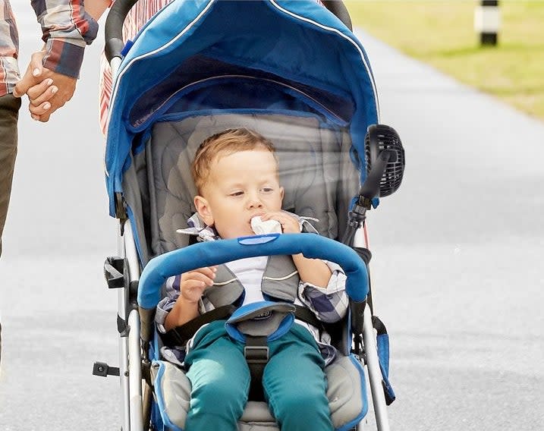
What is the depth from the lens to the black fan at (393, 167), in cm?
816.9
